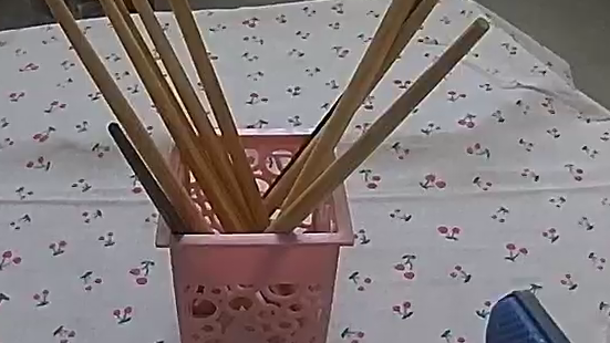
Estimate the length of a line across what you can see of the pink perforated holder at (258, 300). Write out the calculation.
True span: about 7.0 cm
Edges: (178, 312), (336, 279)
Span in the image = sqrt((336 - 178)^2 + (312 - 279)^2) = 161 px
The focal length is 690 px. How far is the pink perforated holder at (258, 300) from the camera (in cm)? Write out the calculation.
Distance = focal length * true span / span in the image = 690 * 7.0 / 161 = 30.0 cm
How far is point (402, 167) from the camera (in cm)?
44.4
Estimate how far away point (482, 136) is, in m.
0.46
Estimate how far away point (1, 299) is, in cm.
36.5
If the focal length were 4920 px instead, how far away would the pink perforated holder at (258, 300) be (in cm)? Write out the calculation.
Distance = focal length * true span / span in the image = 4920 * 7.0 / 161 = 213.9 cm
